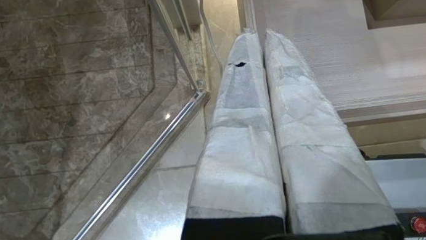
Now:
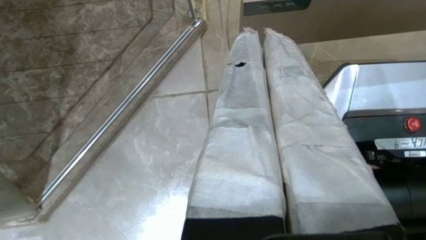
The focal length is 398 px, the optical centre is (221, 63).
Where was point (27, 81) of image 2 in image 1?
[28, 153]
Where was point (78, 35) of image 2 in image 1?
[79, 105]
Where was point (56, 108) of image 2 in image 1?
[57, 182]
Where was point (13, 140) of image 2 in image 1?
[14, 216]
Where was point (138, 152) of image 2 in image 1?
[140, 227]
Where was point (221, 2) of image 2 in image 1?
[223, 69]
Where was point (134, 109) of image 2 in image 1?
[136, 184]
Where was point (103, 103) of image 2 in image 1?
[105, 178]
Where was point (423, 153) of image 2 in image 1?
out of view
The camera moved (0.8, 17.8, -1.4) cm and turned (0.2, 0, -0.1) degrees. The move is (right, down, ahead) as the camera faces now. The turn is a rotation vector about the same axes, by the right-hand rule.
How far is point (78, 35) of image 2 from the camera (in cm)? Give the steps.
In image 1: (79, 105)
Lens distortion: small
With the camera's turn undone = (79, 105) rotated by (-0.2, 0, 0.1) degrees = (79, 106)
Disparity in y = 106 - 35 = 71 px
Pixels from centre = 106 - 63 = 43 px
Depth = (focal length * move down - pixels from centre * move ahead) / disparity = (398 * 17.8 - 43 * (-1.4)) / 71 = (7084.4 - (-60.2)) / 71 = 7144.6 / 71 = 100.6 cm
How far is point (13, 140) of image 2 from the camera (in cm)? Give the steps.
In image 1: (14, 216)
Lens distortion: small
With the camera's turn undone = (14, 216) rotated by (-0.2, 0, 0.1) degrees = (13, 217)
Disparity in y = 217 - 140 = 77 px
Pixels from centre = 217 - 63 = 154 px
Depth = (focal length * move down - pixels from centre * move ahead) / disparity = (398 * 17.8 - 154 * (-1.4)) / 77 = (7084.4 - (-215.6)) / 77 = 7300 / 77 = 94.8 cm
